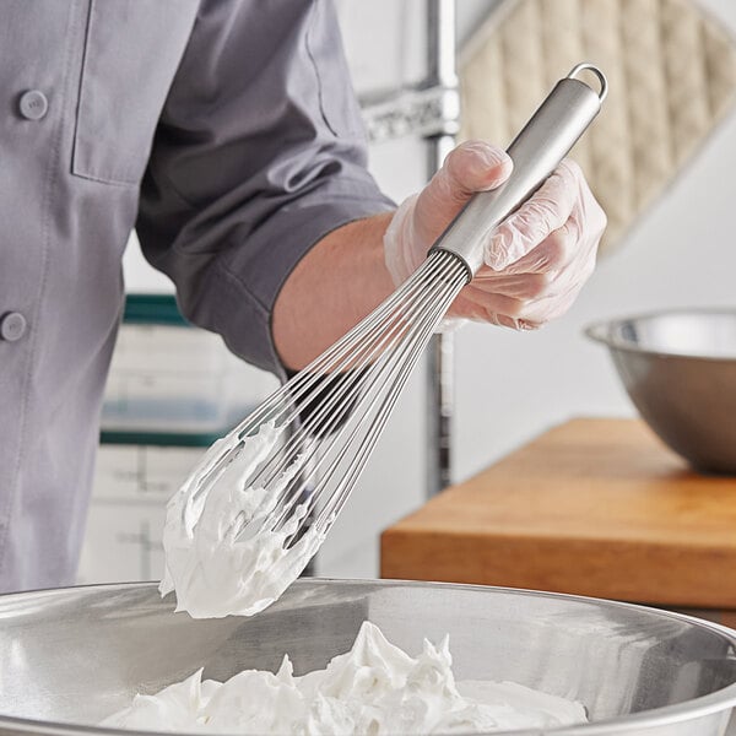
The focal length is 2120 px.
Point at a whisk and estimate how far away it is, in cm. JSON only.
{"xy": [385, 347], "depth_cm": 110.5}
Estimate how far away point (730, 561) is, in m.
1.592
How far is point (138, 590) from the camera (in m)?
1.005
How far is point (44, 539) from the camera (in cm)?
137.6
